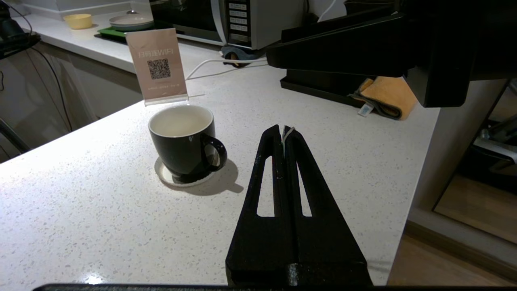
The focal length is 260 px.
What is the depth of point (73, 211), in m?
0.364
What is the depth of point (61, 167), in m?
0.436
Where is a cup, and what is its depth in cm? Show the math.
Pixel: (182, 126)
Endpoints: (175, 106), (201, 179)
Span in the image = sqrt((201 - 175)^2 + (179 - 106)^2) = 77 px
Real span ≈ 11.9 cm
Depth = focal length * real span / span in the image = 260 * 11.9 / 77 = 40.2 cm
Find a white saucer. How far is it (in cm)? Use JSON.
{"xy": [169, 179], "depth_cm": 41.5}
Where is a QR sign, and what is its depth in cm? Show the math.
Pixel: (158, 65)
Endpoints: (149, 70), (169, 67)
Span in the image = sqrt((169 - 149)^2 + (70 - 67)^2) = 20 px
Real span ≈ 4.3 cm
Depth = focal length * real span / span in the image = 260 * 4.3 / 20 = 55.9 cm
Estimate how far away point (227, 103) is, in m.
0.611
